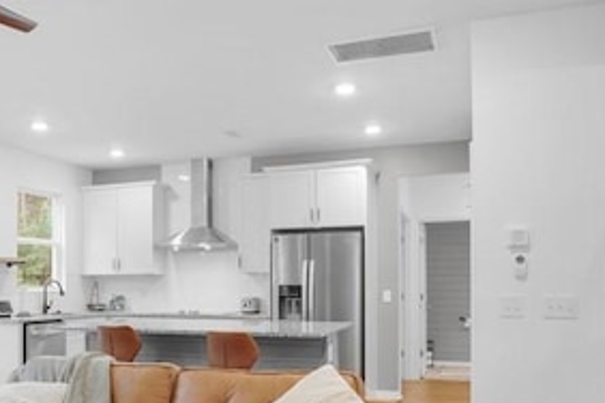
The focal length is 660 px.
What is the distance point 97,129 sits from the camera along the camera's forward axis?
6.22 metres

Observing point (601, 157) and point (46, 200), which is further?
point (46, 200)

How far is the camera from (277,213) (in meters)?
7.14

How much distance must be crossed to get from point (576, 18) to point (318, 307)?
12.4ft

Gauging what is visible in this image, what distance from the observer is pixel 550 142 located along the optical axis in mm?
3800

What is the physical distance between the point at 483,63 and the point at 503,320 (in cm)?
143

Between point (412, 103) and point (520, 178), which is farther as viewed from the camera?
point (412, 103)

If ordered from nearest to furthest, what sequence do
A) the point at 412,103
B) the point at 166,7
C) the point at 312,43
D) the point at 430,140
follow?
the point at 166,7, the point at 312,43, the point at 412,103, the point at 430,140

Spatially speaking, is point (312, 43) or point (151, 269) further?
point (151, 269)

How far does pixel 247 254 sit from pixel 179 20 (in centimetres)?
382

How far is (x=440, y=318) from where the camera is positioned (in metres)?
9.94

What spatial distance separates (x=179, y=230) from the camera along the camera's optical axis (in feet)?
25.5

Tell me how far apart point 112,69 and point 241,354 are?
2.16 m

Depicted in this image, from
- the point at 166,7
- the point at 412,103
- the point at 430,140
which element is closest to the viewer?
the point at 166,7

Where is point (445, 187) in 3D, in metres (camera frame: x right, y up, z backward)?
(1.86, 0.14, -9.43)

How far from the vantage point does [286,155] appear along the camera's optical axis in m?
7.64

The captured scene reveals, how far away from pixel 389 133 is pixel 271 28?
9.71 ft

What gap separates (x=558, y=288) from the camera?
12.2 feet

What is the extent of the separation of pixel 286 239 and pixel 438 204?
3.02 metres

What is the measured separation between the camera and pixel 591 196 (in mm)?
3727

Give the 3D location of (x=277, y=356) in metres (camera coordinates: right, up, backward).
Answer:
(-0.20, -1.20, -4.98)

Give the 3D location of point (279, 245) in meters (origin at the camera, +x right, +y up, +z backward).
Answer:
(-0.27, -0.49, -7.14)

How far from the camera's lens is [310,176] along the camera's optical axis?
707cm
